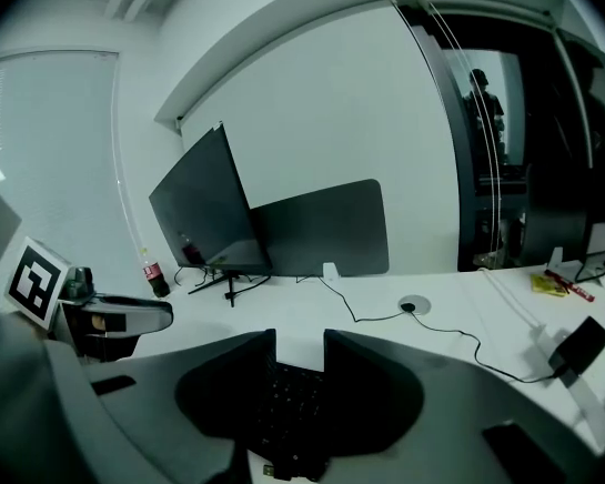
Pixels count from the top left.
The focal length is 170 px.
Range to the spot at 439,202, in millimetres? 456 mm
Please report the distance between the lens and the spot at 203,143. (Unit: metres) 0.340 m
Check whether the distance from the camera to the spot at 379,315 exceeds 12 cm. yes
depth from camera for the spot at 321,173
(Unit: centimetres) 58.7 cm
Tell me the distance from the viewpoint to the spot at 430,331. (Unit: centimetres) 22.1 cm
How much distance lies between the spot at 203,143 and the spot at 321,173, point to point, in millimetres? 390 mm
